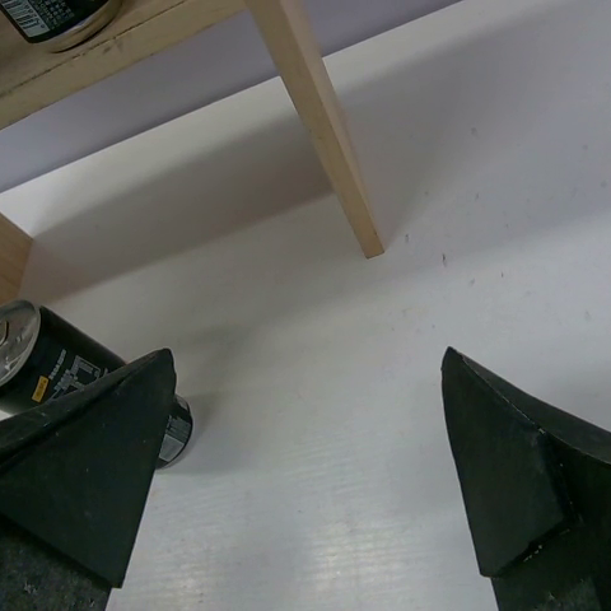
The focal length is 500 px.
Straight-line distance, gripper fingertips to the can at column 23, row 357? approximately 16.9 centimetres
